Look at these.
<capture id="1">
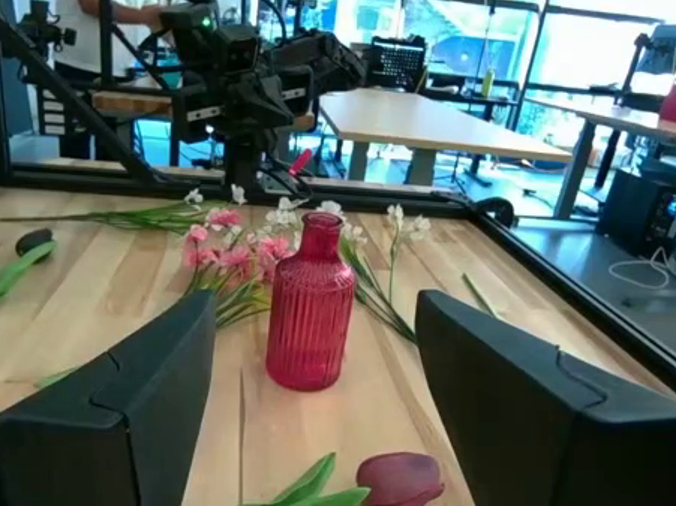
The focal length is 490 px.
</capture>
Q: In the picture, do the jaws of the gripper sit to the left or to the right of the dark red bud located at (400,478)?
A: left
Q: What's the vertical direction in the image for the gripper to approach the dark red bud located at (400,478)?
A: down
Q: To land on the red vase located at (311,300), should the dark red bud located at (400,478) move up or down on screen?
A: up
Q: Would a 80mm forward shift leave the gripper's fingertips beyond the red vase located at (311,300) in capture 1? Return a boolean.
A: false
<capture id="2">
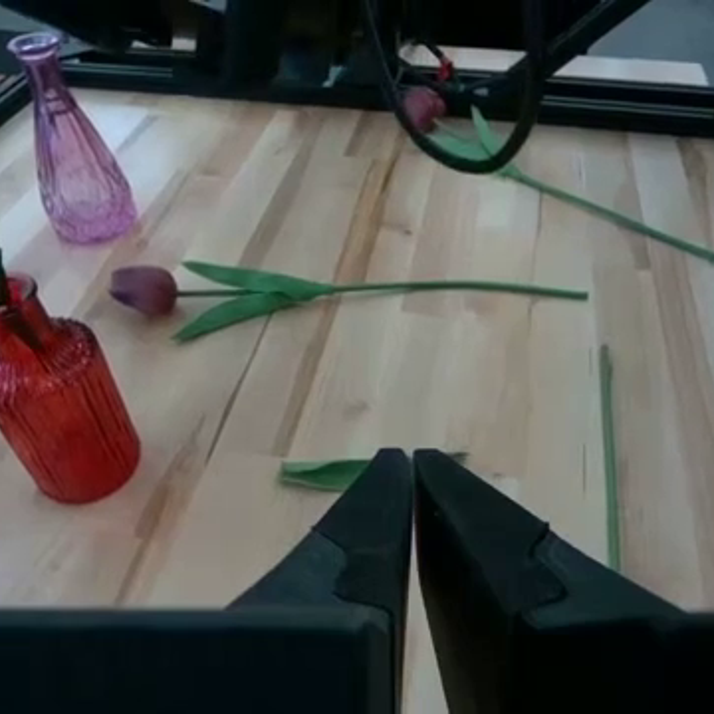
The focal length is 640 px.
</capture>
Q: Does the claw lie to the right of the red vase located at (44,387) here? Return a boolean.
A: true
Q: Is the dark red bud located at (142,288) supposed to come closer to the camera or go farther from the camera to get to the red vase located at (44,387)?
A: closer
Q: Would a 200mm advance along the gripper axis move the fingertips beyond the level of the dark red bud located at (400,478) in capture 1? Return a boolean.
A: true
